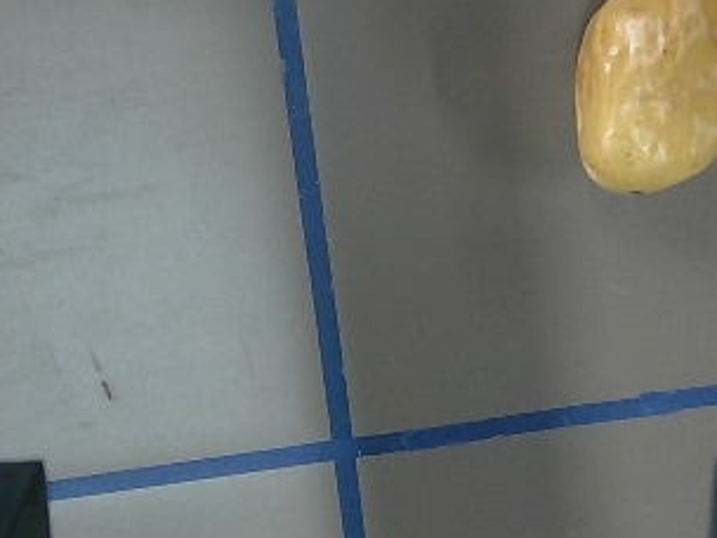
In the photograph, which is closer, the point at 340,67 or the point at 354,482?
the point at 340,67

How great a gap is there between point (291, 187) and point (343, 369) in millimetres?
87

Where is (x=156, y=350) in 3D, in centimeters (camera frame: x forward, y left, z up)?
(49.2, 9.0, -3.6)

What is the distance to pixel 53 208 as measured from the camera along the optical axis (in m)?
0.471

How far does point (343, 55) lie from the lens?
0.464 metres

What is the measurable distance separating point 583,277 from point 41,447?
10.09 inches

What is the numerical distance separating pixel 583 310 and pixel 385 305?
0.089m

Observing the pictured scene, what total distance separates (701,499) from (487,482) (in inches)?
4.02

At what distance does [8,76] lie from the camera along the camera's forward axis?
17.91 inches

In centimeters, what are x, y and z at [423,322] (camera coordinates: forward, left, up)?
(49.9, -2.9, -2.4)

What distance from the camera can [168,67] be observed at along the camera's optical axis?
1.507 ft

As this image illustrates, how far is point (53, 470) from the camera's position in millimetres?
503

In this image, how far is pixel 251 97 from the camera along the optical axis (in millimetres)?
466

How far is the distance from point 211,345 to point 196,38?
0.136 m

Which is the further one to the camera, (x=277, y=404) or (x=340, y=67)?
(x=277, y=404)

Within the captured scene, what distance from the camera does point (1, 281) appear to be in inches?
18.82

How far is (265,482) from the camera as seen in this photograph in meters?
0.513

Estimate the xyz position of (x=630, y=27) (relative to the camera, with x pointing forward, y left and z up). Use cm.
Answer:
(42.3, -10.4, 9.3)

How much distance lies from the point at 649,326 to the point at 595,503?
0.089m

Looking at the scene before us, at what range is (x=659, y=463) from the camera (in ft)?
1.728
